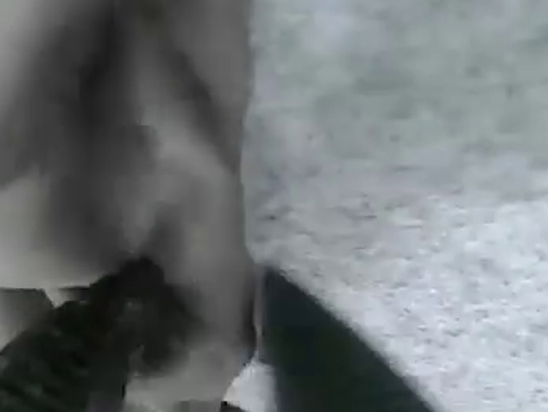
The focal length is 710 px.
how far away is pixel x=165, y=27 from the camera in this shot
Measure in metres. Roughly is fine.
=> It's 0.10 m away.
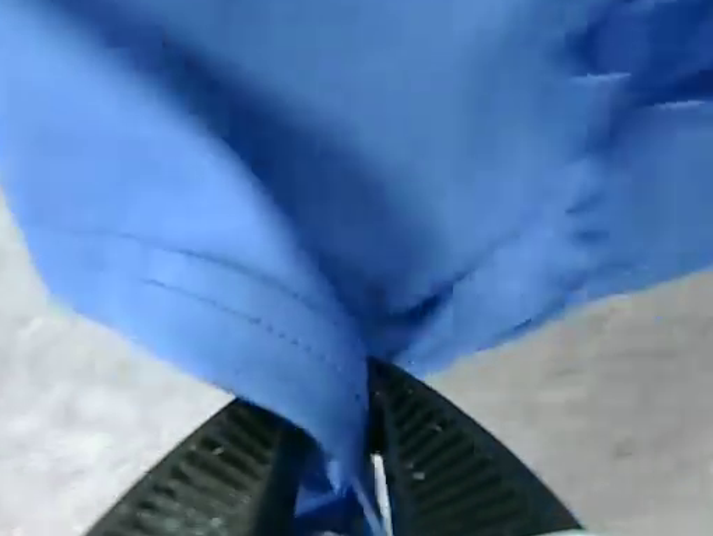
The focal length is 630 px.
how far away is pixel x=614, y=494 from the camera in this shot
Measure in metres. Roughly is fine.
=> It's 0.23 m away.
